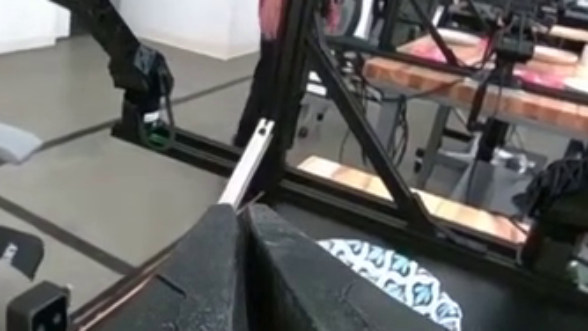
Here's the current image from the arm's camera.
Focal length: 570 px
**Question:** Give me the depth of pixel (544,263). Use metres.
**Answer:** Roughly 0.735 metres.

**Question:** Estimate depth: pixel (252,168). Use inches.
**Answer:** 31.7 inches.

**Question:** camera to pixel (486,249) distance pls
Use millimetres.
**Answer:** 793 millimetres, roughly.

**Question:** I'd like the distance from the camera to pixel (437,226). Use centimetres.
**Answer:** Around 79.4 centimetres.

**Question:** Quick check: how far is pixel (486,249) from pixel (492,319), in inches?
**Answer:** My estimate is 5.3 inches.

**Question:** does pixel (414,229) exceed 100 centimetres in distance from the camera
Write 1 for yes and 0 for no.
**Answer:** 0

